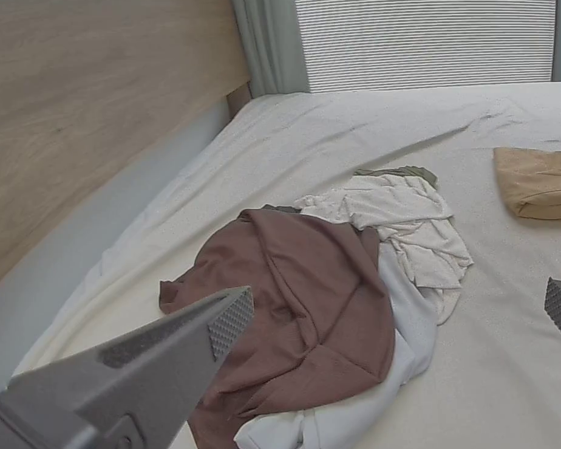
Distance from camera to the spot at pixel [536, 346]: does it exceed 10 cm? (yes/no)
Yes.
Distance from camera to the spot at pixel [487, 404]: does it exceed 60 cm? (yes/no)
No.
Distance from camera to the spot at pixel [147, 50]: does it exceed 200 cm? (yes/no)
No.
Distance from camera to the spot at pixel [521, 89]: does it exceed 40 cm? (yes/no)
Yes.
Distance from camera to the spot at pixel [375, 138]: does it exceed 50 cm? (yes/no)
Yes.
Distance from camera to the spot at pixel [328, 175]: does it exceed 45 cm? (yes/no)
Yes.
